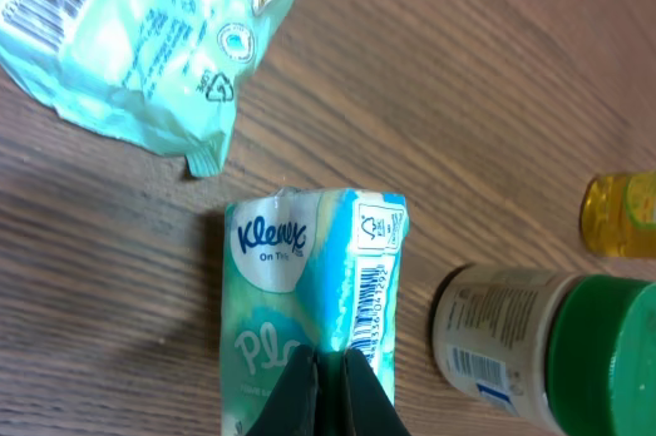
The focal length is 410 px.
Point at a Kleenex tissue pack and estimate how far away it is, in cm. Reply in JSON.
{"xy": [312, 241], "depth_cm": 9.6}
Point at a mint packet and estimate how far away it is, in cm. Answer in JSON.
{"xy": [137, 63], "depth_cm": 11.3}
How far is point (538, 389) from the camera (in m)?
0.150
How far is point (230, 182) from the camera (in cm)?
14.8
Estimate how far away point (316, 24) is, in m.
0.168
